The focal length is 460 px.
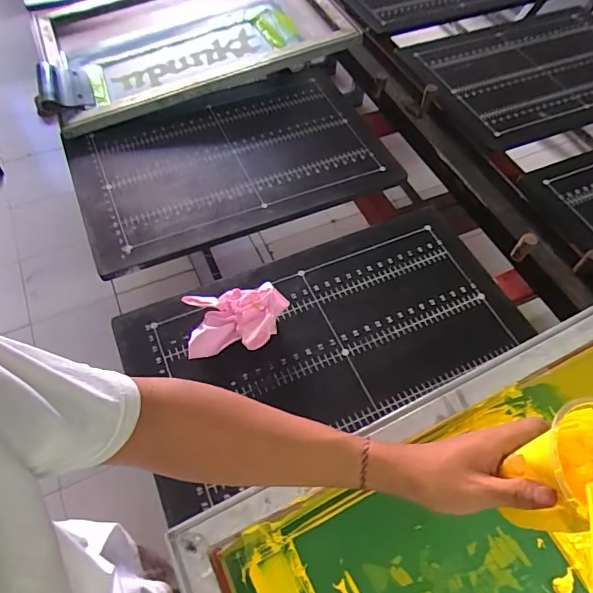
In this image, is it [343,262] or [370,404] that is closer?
[370,404]

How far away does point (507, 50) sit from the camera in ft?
3.435

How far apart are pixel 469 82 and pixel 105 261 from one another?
2.865 feet

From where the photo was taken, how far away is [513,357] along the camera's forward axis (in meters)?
0.554

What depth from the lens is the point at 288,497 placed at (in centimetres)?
50.0

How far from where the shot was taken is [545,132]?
963mm

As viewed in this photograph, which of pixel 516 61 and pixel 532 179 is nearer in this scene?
pixel 532 179

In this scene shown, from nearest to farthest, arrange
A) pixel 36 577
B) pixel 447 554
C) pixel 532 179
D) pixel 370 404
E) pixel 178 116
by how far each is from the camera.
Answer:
pixel 36 577 < pixel 447 554 < pixel 370 404 < pixel 532 179 < pixel 178 116

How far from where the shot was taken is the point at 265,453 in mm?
401

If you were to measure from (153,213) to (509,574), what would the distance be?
29.08 inches

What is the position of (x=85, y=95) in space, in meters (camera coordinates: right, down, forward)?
(-0.451, -0.431, 0.993)

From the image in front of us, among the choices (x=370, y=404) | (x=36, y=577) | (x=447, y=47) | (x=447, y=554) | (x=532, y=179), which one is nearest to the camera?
(x=36, y=577)

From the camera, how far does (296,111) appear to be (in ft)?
3.372

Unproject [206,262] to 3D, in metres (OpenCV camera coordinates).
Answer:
(-0.333, -0.124, 1.707)

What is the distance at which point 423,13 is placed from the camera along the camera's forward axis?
115.0 centimetres

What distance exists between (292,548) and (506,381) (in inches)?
12.03

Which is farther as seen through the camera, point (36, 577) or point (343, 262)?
point (343, 262)

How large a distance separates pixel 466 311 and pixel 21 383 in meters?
0.623

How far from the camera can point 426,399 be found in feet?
1.782

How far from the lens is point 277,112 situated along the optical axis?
103.7cm

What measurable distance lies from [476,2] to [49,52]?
3.450ft

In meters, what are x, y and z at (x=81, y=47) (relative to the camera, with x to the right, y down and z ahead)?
(-0.525, -0.608, 1.130)

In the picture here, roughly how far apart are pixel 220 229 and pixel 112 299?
3.389ft
